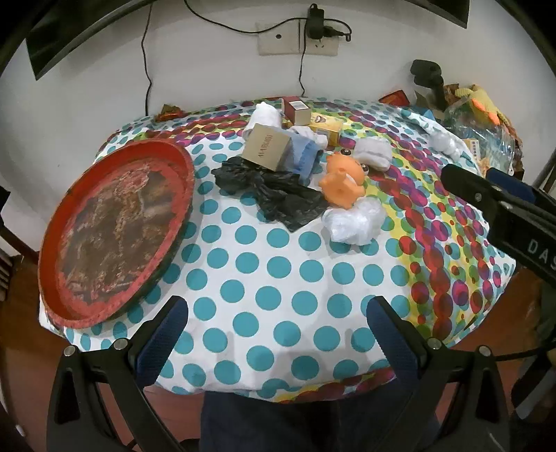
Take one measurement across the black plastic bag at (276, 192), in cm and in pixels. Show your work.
Actual size ≈ 12.9 cm
Edge pixels: (227, 159), (314, 218)
Apparent size = √((314 − 227)² + (218 − 159)²) = 105 px
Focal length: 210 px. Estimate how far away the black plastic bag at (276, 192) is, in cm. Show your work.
Depth = focal length × actual size ÷ apparent size = 210 × 12.9 ÷ 105 = 25.8 cm
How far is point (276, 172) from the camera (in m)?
0.237
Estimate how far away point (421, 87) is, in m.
0.378
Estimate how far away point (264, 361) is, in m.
0.170
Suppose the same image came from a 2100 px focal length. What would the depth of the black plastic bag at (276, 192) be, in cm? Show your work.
Depth = focal length × actual size ÷ apparent size = 2100 × 12.9 ÷ 105 = 258.0 cm
